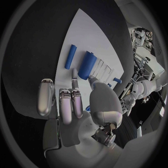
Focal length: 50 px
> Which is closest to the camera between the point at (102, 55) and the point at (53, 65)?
The point at (53, 65)
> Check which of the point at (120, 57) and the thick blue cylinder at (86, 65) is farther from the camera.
The point at (120, 57)
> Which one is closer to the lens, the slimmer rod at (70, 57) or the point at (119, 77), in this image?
The slimmer rod at (70, 57)
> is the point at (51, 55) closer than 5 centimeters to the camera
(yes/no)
No
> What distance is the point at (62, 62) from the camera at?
11.3 centimeters
